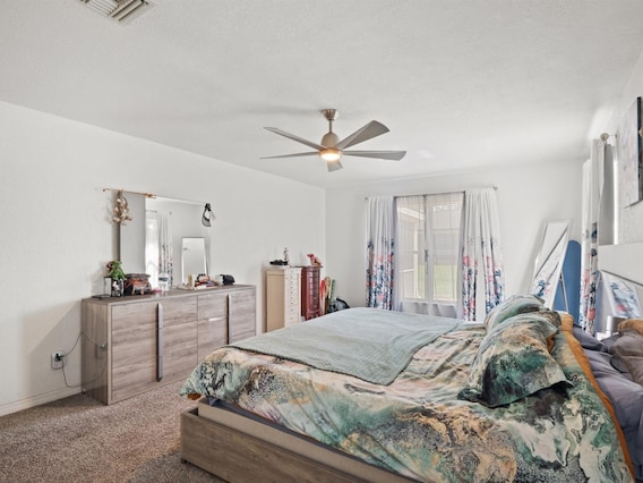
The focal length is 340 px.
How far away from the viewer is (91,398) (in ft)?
10.5

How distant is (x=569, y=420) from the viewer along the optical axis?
1290mm

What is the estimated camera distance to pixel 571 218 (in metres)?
4.50

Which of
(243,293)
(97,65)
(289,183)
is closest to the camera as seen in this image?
(97,65)

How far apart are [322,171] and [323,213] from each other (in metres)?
1.48

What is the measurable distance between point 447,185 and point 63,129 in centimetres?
495

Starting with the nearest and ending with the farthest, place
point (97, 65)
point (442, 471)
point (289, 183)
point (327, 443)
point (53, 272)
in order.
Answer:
point (442, 471), point (327, 443), point (97, 65), point (53, 272), point (289, 183)

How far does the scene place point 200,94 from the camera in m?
2.68

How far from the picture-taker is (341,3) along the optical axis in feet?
5.51

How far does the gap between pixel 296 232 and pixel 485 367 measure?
465cm

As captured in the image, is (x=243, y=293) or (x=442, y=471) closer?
(x=442, y=471)

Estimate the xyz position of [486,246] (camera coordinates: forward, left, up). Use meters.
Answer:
(4.98, -2.43, -0.07)

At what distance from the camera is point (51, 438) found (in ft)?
8.24

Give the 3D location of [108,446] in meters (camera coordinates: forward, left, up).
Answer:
(2.40, 1.49, -1.42)

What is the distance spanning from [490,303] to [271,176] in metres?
3.85

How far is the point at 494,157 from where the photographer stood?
14.6 feet

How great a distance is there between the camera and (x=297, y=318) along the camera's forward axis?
17.9ft

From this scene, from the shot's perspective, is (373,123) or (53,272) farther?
(53,272)

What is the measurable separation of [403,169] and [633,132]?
3136 mm

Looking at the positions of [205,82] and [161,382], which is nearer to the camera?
[205,82]

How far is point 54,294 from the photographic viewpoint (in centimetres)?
318

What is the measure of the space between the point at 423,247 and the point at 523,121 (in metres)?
2.67

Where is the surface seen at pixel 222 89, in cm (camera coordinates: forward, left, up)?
(258, 75, 115)
